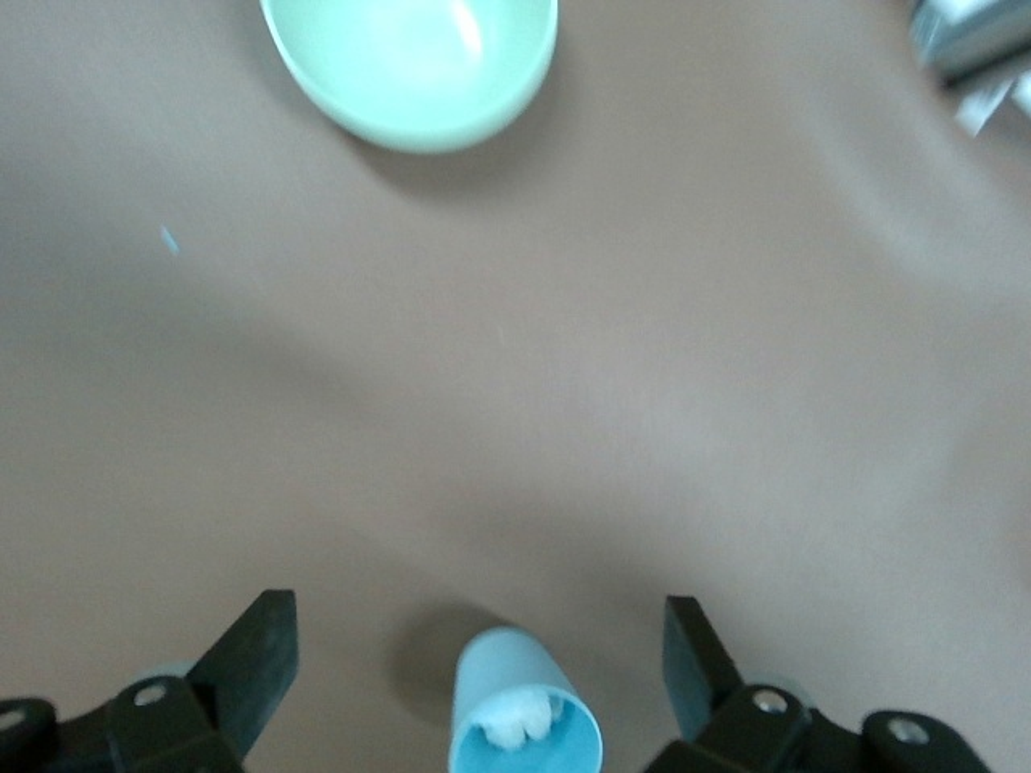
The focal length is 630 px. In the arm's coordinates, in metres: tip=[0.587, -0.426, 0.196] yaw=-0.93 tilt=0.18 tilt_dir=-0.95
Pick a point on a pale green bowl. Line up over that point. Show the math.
Pale green bowl: pixel (421, 76)
Going straight down, the gripper lands at: (440, 471)
Offset right in the image ≈ -0.005 m
Offset up in the image ≈ 0.212 m
Image right, in the arm's axes = (cos(yaw), sin(yaw)) = (cos(-0.93), sin(-0.93)) = (0.598, -0.802)
Image up, in the arm's axes = (-sin(yaw), cos(yaw)) = (0.802, 0.598)
Move = offset right * image right + offset up * image up = -0.005 * (0.598, -0.802) + 0.212 * (0.802, 0.598) = (0.167, 0.131) m
Goal = tip + move = (0.587, -0.426) + (0.167, 0.131) = (0.754, -0.295) m
Length of the move = sqrt(0.167^2 + 0.131^2) = 0.212 m
Lined up before the move (within 0.02 m)? 0.212 >= 0.02, so no
